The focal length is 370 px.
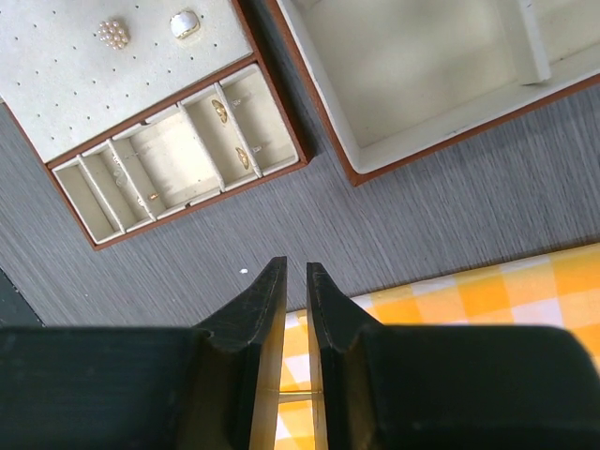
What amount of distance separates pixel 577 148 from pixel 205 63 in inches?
7.84

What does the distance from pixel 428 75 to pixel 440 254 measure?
10.4 centimetres

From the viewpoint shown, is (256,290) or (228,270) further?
(228,270)

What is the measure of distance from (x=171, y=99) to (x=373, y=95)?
0.109 m

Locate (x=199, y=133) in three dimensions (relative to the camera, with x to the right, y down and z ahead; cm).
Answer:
(-5.7, -5.1, 20.6)

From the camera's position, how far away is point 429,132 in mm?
160

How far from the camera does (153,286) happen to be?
10.72 inches

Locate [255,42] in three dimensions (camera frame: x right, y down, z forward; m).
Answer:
(-0.023, -0.090, 0.180)

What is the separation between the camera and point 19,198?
0.265m

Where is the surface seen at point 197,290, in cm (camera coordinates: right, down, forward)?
(-7.6, 4.8, 26.6)

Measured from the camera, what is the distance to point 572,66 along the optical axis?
5.93 inches

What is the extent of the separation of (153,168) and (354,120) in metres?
0.130

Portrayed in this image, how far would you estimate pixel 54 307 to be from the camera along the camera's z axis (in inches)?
11.70

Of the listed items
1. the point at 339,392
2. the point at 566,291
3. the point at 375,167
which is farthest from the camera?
the point at 566,291

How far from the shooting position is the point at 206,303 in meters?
0.269

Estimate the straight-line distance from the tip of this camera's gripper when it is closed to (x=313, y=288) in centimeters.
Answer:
4.1

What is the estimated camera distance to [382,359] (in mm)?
33

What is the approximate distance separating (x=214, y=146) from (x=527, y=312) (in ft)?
0.705

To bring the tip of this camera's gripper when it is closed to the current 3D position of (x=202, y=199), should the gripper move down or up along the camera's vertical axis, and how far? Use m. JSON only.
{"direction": "up", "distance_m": 0.033}

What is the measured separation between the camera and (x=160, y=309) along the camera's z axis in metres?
0.279

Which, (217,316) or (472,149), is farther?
(472,149)

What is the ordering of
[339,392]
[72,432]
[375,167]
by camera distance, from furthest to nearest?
[375,167] → [339,392] → [72,432]

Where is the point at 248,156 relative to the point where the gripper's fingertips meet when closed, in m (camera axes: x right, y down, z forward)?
(-0.026, -0.056, 0.053)

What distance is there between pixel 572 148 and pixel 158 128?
233 millimetres

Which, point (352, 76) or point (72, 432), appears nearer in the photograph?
point (72, 432)

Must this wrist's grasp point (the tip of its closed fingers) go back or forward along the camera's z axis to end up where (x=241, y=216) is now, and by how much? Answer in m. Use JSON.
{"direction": "forward", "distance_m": 0.090}

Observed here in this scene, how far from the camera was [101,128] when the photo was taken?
0.209m
